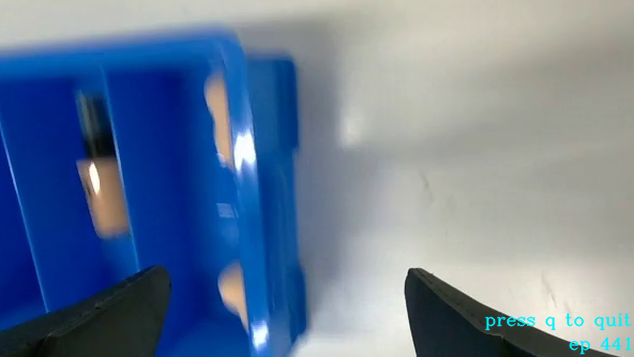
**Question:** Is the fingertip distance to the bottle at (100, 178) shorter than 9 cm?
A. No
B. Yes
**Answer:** A. No

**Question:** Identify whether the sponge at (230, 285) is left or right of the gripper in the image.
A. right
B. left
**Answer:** B. left

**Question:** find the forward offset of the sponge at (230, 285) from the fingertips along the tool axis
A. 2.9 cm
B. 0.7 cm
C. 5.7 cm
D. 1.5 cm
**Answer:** C. 5.7 cm

